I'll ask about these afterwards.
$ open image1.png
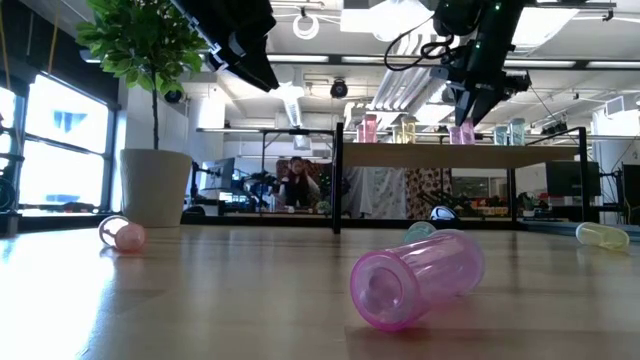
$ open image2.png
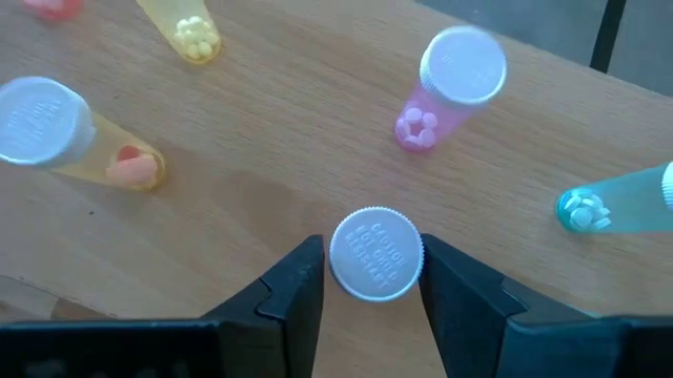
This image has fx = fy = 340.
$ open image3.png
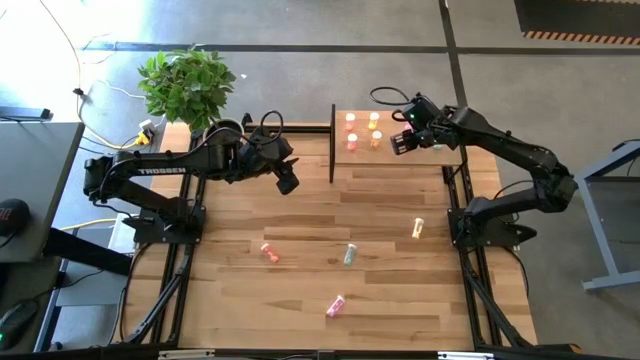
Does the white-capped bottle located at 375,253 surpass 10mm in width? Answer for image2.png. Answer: yep
